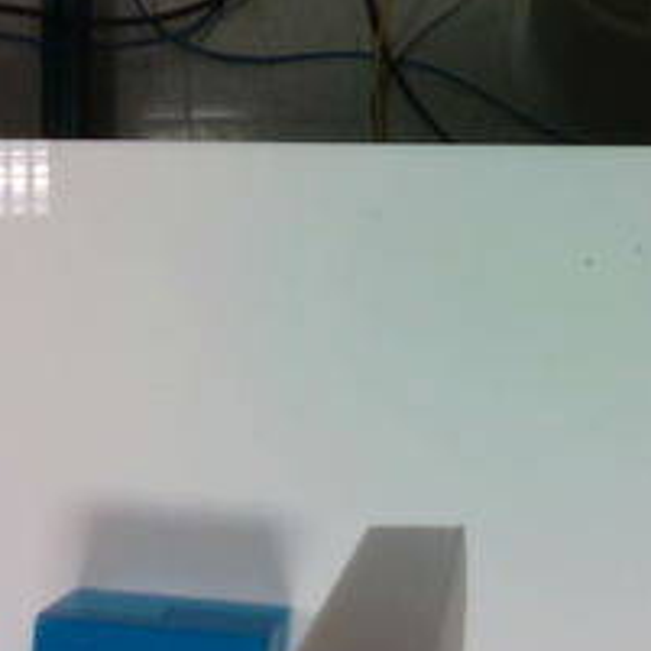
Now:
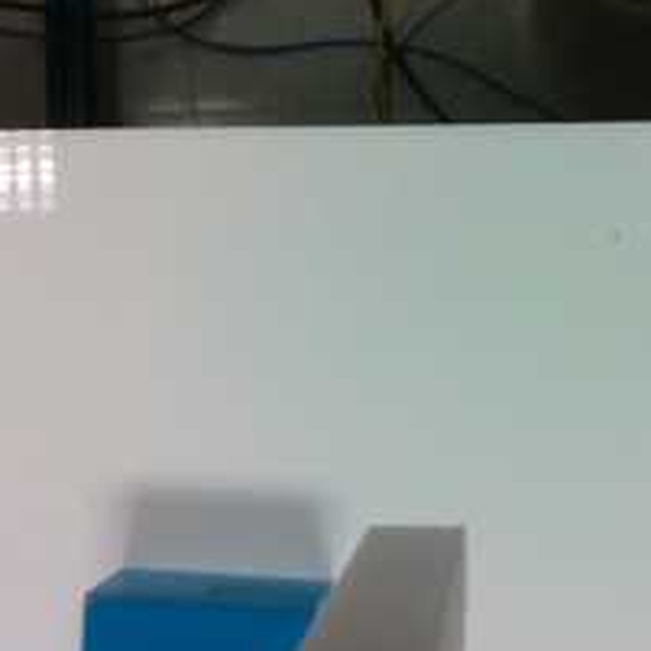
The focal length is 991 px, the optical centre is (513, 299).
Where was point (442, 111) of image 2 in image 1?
[437, 126]
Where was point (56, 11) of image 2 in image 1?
[54, 16]
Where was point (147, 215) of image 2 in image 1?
[113, 229]
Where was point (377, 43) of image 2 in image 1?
[374, 56]
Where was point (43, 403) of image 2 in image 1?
[3, 417]
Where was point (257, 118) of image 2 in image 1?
[252, 127]
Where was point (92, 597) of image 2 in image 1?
[44, 618]
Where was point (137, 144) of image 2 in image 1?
[106, 157]
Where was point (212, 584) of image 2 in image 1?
[168, 607]
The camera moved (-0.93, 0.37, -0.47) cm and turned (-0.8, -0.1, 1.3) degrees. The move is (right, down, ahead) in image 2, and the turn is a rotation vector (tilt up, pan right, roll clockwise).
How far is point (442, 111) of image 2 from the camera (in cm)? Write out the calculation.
Match in image 1: (437, 126)
Lens distortion: small
Without the rotation = (437, 126) rotated by (0.8, 0.1, -1.3) degrees = (434, 113)
Parallax in x = 434 - 442 = -8 px, too small to triangulate
Depth by eye ≈ 130.7 cm
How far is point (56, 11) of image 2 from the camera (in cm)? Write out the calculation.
Match in image 1: (54, 16)
Lens distortion: small
Without the rotation = (54, 16) rotated by (0.8, 0.1, -1.3) degrees = (48, 12)
Parallax in x = 48 - 56 = -8 px, too small to triangulate
Depth by eye ≈ 127.2 cm
